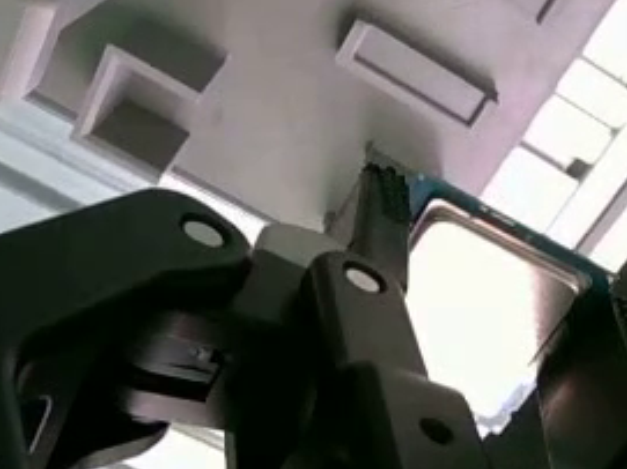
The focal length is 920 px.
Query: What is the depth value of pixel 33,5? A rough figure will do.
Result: 20 cm.
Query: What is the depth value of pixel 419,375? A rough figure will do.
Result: 10 cm.
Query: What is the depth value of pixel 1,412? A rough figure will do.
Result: 7 cm.
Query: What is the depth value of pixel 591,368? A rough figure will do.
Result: 14 cm.
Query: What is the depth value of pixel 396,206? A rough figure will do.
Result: 14 cm.
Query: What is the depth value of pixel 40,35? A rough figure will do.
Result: 21 cm.
